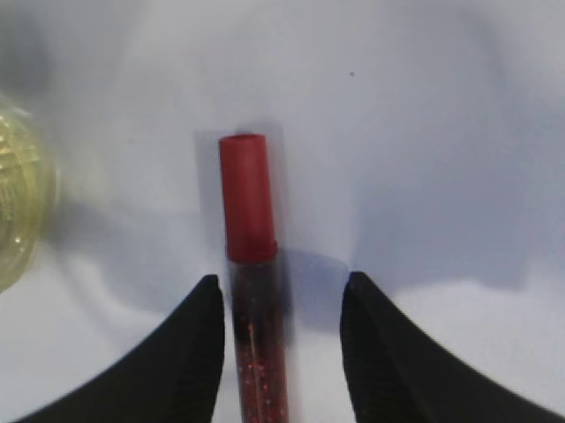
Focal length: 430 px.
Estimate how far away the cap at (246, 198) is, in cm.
11.0
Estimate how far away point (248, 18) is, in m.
0.11
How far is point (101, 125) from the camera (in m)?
0.12
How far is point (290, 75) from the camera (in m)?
0.11
